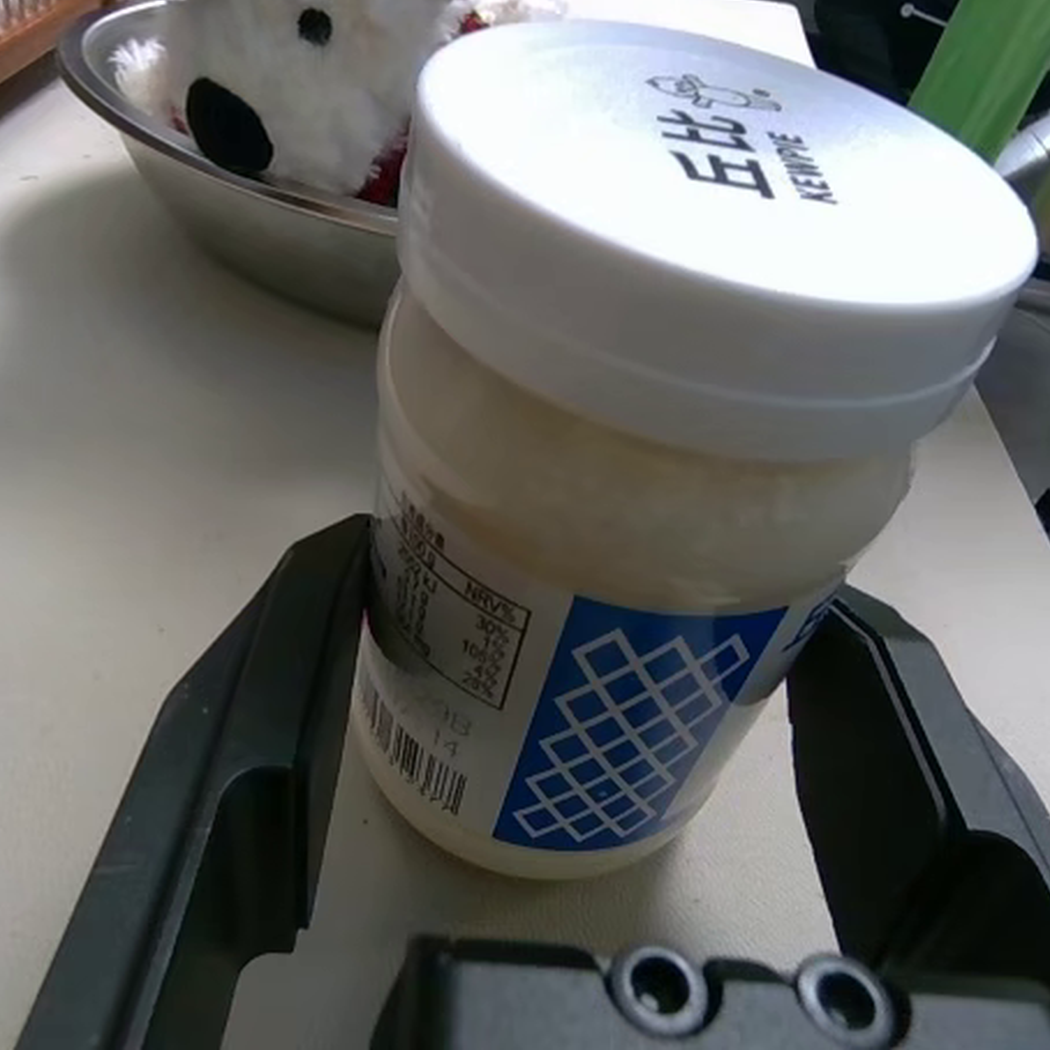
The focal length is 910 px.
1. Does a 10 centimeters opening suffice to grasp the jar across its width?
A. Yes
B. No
A
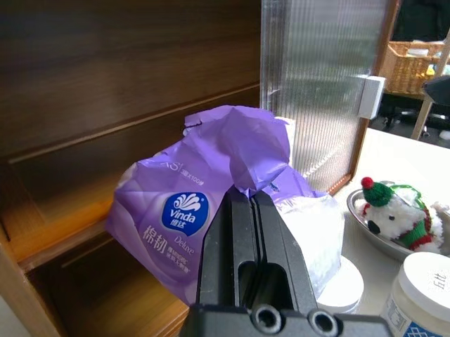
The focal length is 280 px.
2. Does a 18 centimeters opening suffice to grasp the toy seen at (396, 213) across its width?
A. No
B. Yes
B
